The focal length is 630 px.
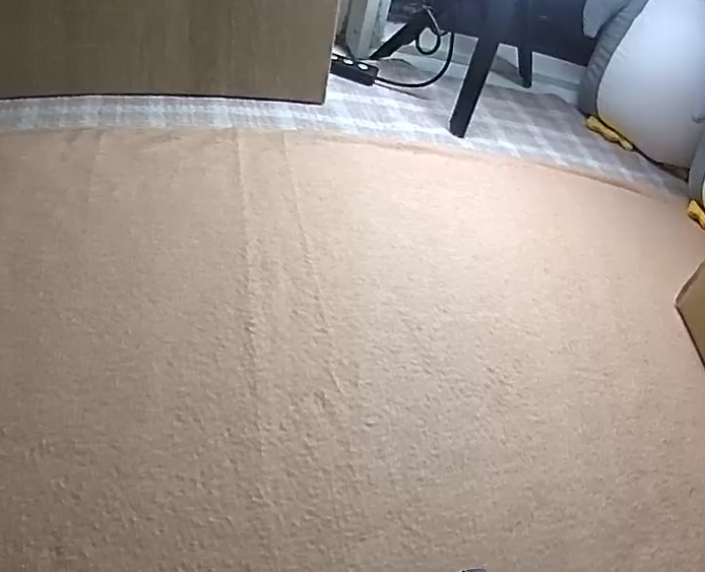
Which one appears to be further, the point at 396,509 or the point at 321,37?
the point at 321,37

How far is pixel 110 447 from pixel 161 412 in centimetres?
2.9

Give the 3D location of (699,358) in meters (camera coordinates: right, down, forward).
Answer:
(0.257, 0.040, 0.404)

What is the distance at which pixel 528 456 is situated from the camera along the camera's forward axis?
304 mm

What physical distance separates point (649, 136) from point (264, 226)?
448 mm

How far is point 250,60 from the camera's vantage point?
46.6 centimetres

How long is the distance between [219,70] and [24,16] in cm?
15.7

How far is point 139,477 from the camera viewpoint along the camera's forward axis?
0.798 ft

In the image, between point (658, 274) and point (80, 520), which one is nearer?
point (80, 520)

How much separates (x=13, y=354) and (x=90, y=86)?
0.262 meters

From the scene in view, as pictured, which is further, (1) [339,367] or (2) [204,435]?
(1) [339,367]

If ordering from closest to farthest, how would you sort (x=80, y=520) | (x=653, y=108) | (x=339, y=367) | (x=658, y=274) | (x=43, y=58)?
(x=80, y=520) → (x=339, y=367) → (x=43, y=58) → (x=658, y=274) → (x=653, y=108)

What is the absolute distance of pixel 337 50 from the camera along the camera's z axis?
58.7 cm

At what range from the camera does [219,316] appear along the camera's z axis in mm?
316

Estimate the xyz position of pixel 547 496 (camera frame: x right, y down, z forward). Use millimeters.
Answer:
(101, 99, 290)

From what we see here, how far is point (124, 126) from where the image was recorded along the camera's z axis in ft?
1.394

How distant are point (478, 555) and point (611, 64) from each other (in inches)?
20.79

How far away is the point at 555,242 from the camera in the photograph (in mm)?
443

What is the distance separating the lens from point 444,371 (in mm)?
328

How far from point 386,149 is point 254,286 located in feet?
0.612

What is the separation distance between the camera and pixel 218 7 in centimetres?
43.5

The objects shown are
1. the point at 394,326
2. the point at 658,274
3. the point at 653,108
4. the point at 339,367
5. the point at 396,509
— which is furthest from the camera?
the point at 653,108

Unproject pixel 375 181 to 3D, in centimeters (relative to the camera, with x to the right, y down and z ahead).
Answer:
(1.8, -7.3, 43.6)
